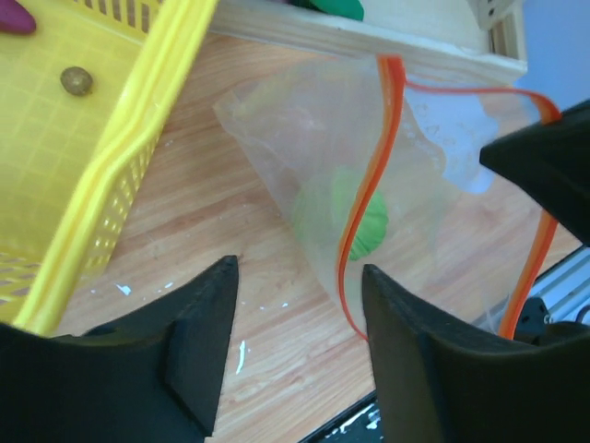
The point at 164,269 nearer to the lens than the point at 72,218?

No.

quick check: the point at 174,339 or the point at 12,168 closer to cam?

The point at 174,339.

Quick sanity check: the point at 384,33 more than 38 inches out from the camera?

No.

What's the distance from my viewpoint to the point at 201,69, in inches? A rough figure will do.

16 inches.

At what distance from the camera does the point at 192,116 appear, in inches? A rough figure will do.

16 inches.

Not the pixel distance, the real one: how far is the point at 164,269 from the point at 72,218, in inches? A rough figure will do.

9 inches.

